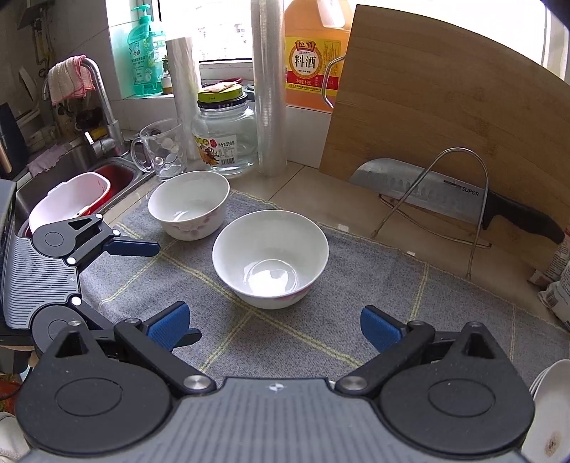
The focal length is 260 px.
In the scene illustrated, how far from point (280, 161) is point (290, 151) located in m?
0.05

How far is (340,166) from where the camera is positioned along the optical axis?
32.1cm

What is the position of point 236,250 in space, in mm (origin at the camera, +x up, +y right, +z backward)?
(-5, -41, -276)

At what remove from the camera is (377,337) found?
0.11m

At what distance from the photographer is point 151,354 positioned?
66 millimetres

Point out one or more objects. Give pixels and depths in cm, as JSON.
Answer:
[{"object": "kitchen desk", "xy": [285, 188], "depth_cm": 41.0}, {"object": "grey mat", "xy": [356, 285], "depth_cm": 27.6}]

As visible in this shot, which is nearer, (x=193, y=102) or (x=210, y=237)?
(x=210, y=237)

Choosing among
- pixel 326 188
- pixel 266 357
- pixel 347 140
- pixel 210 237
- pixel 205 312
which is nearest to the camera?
pixel 266 357

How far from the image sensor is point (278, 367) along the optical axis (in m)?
0.22

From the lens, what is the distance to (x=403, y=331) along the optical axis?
0.291 feet

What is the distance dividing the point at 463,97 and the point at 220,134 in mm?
344

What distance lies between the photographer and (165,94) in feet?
1.80

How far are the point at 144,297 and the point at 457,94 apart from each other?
1.406 ft

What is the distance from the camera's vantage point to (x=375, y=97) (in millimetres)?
268

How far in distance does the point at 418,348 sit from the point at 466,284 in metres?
0.28

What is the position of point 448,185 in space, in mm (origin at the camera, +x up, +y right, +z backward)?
(68, 195, -248)

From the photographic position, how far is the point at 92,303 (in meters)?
0.26

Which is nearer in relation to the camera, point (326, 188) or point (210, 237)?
point (210, 237)
